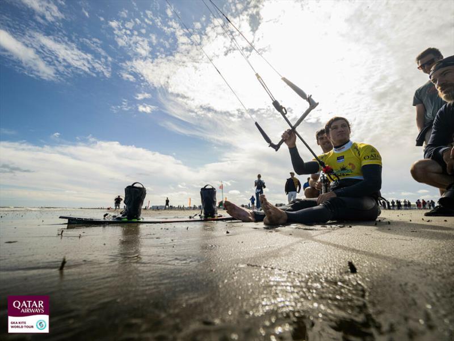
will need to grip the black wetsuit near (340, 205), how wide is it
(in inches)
18.0 in
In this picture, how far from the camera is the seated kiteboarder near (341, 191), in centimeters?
165.7 cm
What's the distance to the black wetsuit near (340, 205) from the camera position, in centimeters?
163.0 cm
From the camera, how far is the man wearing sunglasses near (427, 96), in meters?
1.930 m
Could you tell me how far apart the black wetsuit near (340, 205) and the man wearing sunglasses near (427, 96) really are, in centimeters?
114.5 cm
